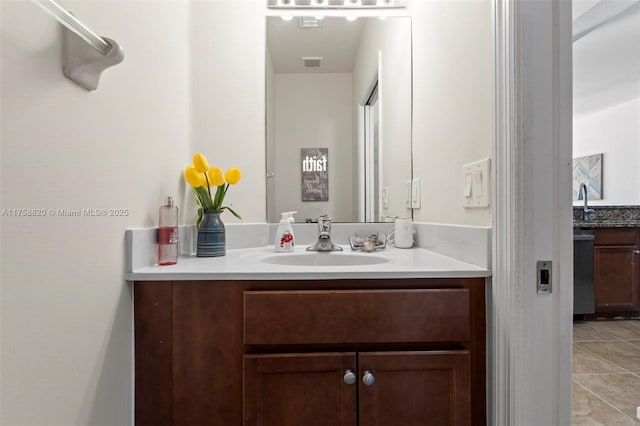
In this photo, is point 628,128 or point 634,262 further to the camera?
point 628,128

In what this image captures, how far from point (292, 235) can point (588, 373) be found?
6.36 ft

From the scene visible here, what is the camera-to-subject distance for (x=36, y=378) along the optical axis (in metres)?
0.54

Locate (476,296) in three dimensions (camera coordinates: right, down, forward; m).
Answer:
(0.40, 0.21, 0.81)

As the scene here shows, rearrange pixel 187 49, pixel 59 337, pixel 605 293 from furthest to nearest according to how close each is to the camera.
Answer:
pixel 605 293 > pixel 187 49 > pixel 59 337

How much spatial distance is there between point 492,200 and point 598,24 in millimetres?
2383

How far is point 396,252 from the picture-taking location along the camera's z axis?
1213mm

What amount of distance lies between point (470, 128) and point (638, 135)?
4.87 m

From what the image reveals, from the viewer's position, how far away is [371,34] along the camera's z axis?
1.43m

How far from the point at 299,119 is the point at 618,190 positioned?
16.8ft

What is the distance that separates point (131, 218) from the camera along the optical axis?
32.3 inches

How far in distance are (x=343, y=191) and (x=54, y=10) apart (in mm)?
1114

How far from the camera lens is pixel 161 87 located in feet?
3.22

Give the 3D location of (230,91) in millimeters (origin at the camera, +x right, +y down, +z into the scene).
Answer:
(-363, -493, 1300)

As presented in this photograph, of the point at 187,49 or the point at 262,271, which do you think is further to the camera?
the point at 187,49

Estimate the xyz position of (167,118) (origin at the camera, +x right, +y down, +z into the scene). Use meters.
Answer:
(-0.49, -0.30, 1.02)

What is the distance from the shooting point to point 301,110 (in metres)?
1.45

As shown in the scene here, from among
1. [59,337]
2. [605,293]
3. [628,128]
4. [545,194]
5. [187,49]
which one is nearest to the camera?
[59,337]

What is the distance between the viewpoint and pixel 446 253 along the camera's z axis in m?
1.05

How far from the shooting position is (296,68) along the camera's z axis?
144 cm

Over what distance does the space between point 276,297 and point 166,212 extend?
42cm

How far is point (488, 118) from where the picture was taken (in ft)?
2.66

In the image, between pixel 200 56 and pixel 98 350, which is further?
pixel 200 56
